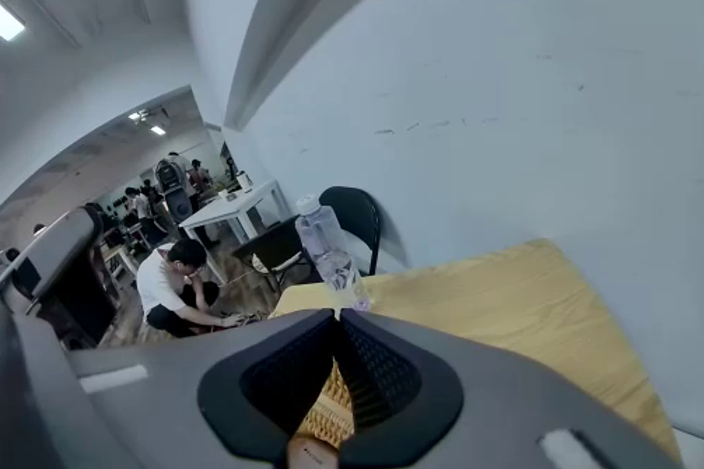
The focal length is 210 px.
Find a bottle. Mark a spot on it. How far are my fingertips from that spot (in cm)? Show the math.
Where the fingertips would meet: at (328, 308), depth: about 10.7 cm
Bottle: at (321, 234), depth: about 31.1 cm
Ahead = object depth - fingertip depth = 31.1 - 10.7 = 20.4 cm
Right of the fingertips: about -2.4 cm
Down from the fingertips: about -1.5 cm
Distance = sqrt(ahead^2 + right^2 + down^2) = sqrt(20.4^2 + (-2.4)^2 + (-1.5)^2) = 20.6 cm
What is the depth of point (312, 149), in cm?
98.2
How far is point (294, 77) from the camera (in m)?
0.791
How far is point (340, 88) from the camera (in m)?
0.621
